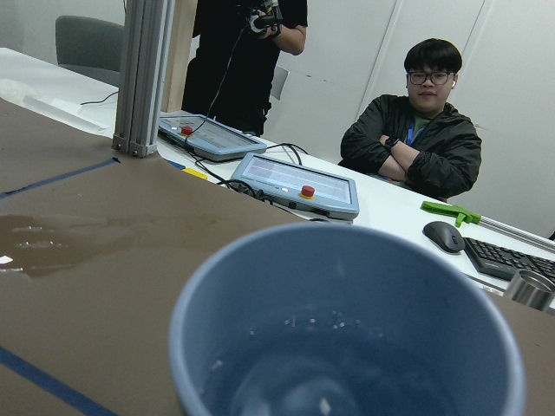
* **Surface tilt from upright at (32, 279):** 90°
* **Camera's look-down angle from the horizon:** 25°
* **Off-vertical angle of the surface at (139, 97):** 0°
